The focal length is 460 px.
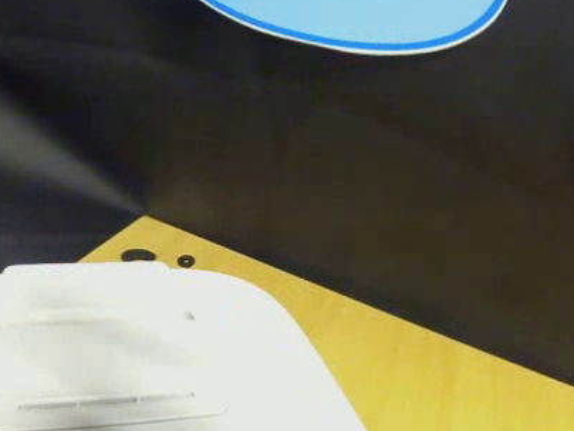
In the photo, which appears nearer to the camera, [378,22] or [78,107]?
[378,22]

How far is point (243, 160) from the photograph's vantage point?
465 millimetres

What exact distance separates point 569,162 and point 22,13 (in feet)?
1.86

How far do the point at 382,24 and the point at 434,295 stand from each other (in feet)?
1.11

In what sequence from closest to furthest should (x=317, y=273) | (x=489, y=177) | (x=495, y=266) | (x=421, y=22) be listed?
(x=421, y=22) → (x=489, y=177) → (x=495, y=266) → (x=317, y=273)

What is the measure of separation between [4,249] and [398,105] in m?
0.59

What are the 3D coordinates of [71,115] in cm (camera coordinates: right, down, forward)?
(-24.5, -14.1, 48.3)

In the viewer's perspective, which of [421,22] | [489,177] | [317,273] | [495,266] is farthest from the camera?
[317,273]

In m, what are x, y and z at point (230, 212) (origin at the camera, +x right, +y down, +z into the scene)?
(-0.064, -0.004, 0.526)

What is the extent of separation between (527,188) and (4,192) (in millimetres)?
639

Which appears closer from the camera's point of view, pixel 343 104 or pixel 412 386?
pixel 343 104

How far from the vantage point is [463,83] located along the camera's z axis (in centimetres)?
34.3

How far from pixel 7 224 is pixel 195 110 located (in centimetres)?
37.2

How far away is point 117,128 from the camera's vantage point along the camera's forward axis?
482 mm

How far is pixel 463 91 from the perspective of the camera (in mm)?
348

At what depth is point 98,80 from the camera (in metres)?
0.44

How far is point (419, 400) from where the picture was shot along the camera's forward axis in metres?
0.47

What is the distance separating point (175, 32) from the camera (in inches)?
15.09

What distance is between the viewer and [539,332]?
487 millimetres

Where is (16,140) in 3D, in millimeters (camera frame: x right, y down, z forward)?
(-348, -126, 519)

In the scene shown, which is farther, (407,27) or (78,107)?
(78,107)

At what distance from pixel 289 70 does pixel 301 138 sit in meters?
0.08

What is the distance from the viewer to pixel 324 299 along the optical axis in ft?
1.91
